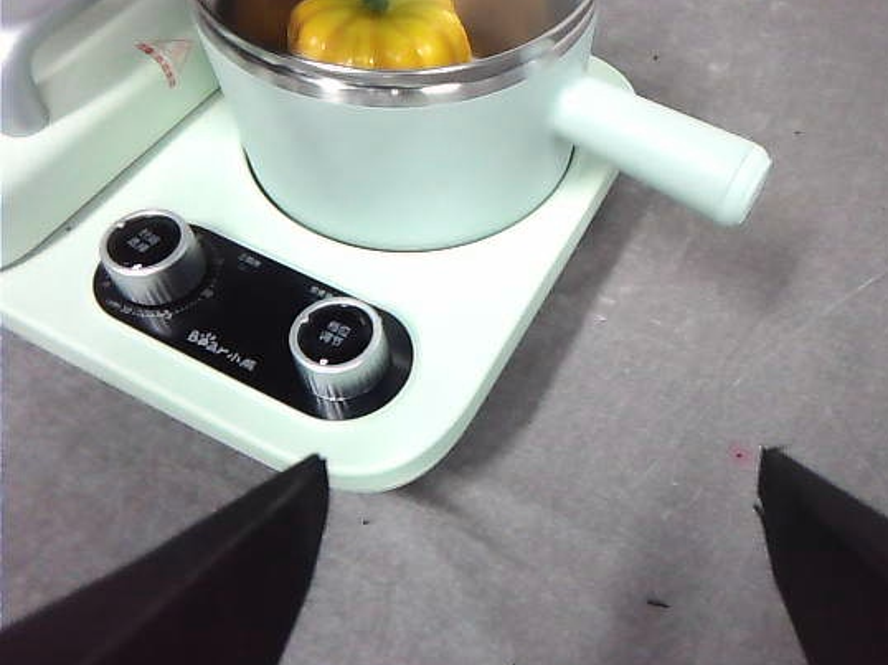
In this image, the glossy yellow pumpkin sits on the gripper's left.
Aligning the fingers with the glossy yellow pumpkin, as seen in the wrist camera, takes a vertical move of 6.7cm up.
